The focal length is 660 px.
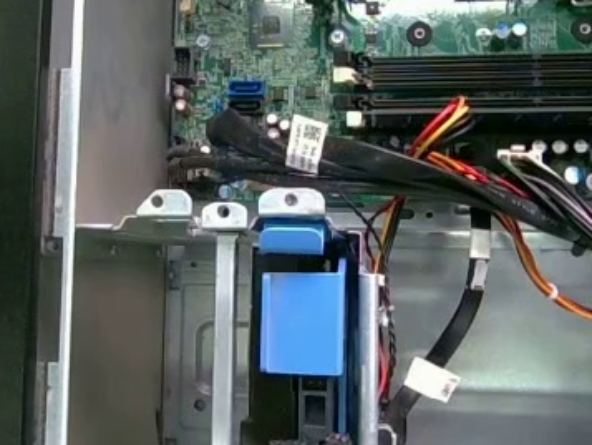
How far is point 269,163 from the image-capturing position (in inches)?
10.01

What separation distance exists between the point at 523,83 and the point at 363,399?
183 mm

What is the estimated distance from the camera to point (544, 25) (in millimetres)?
306

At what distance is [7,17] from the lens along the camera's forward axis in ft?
0.545

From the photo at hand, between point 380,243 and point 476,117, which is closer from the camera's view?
point 380,243

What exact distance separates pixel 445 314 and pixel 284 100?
128 mm

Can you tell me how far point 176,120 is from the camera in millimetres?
318

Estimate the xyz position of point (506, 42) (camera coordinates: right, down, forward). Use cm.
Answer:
(9.7, -8.3, 30.7)

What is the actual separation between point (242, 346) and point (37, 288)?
56 millimetres

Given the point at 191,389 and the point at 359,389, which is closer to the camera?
the point at 359,389

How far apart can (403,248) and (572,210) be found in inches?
3.79

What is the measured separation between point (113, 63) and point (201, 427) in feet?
0.584

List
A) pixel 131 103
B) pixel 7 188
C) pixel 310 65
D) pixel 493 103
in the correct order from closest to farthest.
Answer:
pixel 7 188, pixel 131 103, pixel 493 103, pixel 310 65

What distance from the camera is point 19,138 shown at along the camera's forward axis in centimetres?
16.4

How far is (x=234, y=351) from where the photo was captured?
17.4 cm

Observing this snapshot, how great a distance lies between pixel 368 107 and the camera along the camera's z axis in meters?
0.298

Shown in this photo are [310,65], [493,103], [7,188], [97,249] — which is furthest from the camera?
[310,65]

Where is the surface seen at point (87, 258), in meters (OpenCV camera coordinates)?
(-0.075, 0.013, 0.233)

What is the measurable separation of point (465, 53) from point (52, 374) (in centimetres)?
23.3

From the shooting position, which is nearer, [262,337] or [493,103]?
[262,337]

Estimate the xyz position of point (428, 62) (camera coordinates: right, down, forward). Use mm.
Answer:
(61, -74, 306)

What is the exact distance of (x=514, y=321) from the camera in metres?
0.315

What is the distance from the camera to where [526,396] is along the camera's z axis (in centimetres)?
31.3
